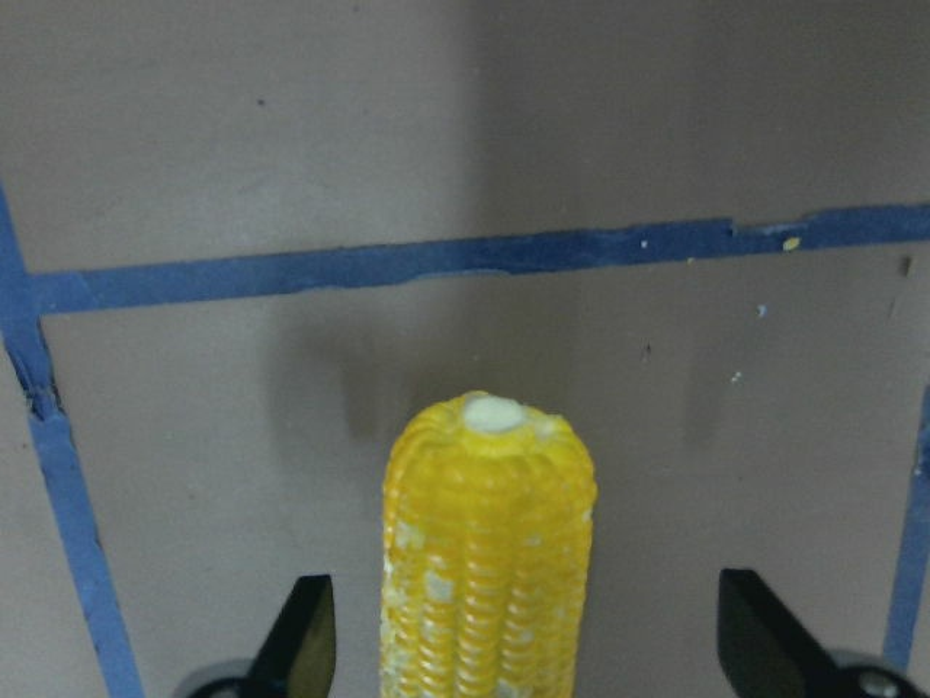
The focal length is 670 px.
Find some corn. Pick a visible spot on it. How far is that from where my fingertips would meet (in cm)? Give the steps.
Where the fingertips would meet: pixel (521, 593), depth ≈ 16.0 cm
Corn: pixel (488, 483), depth ≈ 13.9 cm
Ahead = object depth − fingertip depth = 13.9 − 16.0 = -2.1 cm
Right of the fingertips ≈ -0.8 cm
Down from the fingertips ≈ -3.0 cm
Distance = √(ahead² + right² + down²) = √((-2.1)² + (-0.8)² + (-3.0)²) = 3.7 cm
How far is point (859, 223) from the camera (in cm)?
17.1
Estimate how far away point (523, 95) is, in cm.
15.5
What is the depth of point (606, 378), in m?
0.180
